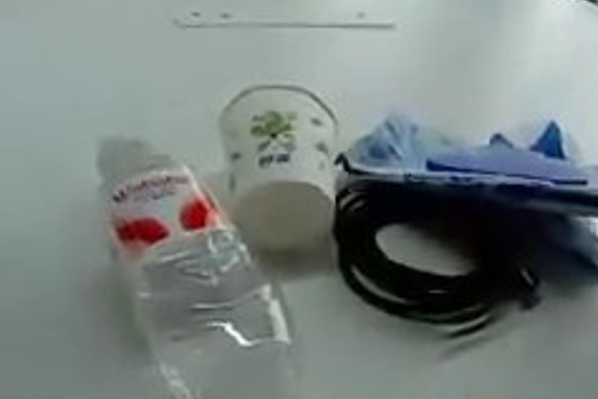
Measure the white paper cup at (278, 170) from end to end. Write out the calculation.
Actual size ≈ 9.4 cm
Opposite edges: (278, 87), (278, 248)
Size in the image = 248 - 87 = 161 px
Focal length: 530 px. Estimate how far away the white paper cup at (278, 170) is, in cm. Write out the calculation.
Distance from the camera = focal length * actual size / size in the image = 530 * 9.4 / 161 = 30.9 cm
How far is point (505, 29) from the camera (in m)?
0.773
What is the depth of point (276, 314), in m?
0.202
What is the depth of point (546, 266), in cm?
30.7
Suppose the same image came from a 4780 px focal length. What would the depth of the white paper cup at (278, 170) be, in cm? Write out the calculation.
Distance from the camera = focal length * actual size / size in the image = 4780 * 9.4 / 161 = 279.1 cm
